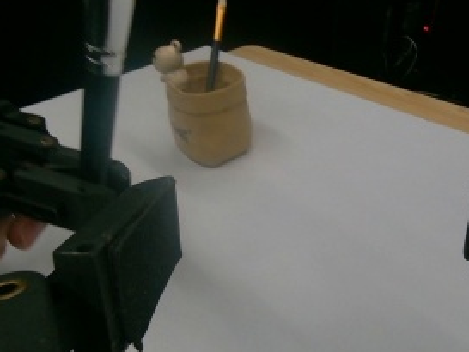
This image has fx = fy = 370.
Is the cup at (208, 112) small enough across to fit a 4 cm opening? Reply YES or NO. NO
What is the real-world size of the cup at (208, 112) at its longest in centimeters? 10.0 cm
